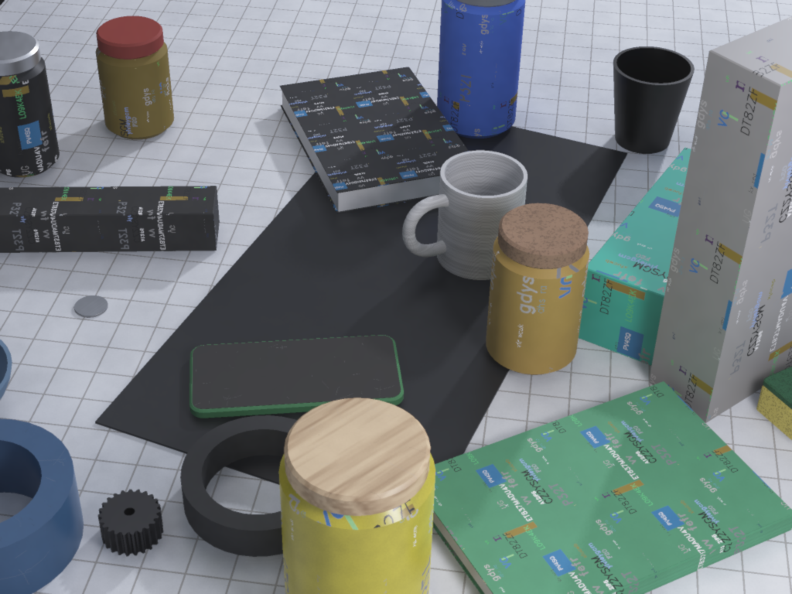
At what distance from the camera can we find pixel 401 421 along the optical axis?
74.9cm

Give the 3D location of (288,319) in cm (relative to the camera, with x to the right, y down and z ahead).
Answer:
(-8.2, 1.7, 101.4)

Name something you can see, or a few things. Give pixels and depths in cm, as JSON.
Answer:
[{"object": "jar", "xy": [134, 77], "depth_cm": 117.2}, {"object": "cup", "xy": [646, 102], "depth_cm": 117.3}]

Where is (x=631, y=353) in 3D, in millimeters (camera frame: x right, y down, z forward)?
(174, 42, 986)

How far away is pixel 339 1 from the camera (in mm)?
1448

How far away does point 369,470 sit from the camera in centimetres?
71.9

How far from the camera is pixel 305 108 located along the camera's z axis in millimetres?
1220

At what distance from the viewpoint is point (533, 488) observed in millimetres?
859

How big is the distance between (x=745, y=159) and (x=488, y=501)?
0.267 meters

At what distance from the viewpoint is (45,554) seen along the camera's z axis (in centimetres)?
79.8

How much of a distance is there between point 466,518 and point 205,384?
0.727 feet

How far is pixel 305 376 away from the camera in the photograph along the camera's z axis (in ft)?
3.121

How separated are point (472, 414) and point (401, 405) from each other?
0.050 metres

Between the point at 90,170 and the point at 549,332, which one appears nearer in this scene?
the point at 549,332

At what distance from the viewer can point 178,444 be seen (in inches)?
35.69

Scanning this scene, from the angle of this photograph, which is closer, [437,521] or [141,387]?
[437,521]

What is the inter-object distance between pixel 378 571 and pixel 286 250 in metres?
0.404

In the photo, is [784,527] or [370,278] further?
[370,278]
